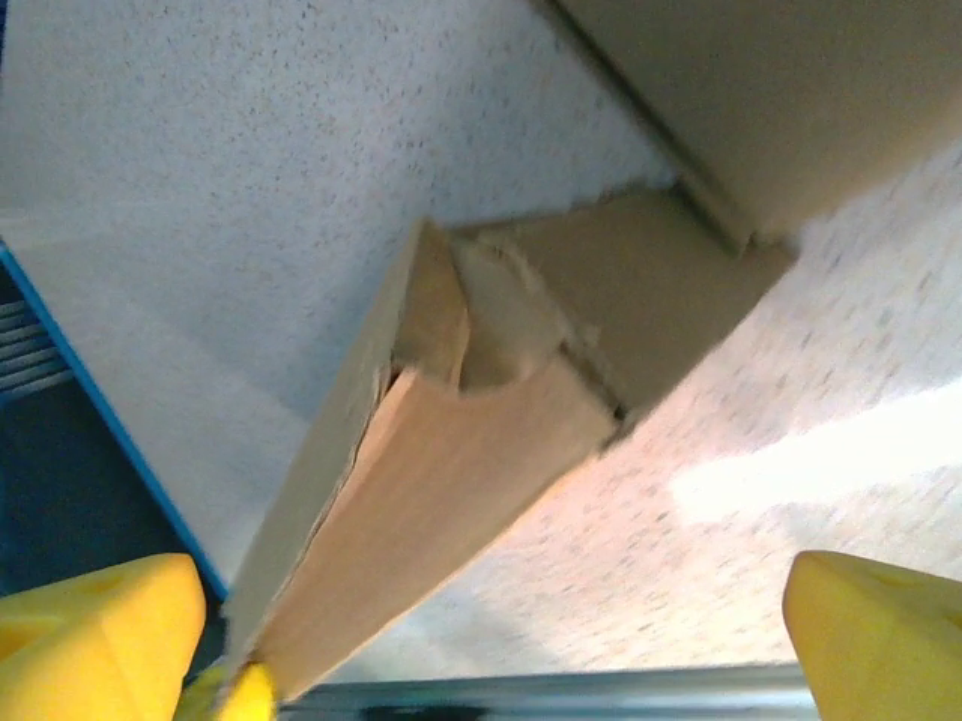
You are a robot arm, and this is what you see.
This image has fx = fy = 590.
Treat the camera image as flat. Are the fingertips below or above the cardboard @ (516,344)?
Below
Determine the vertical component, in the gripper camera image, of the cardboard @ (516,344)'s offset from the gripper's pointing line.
Up: 2.0 cm
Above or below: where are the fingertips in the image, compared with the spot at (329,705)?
Above
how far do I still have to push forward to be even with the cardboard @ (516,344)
4.9 cm
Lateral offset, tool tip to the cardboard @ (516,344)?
Right: 0.6 cm
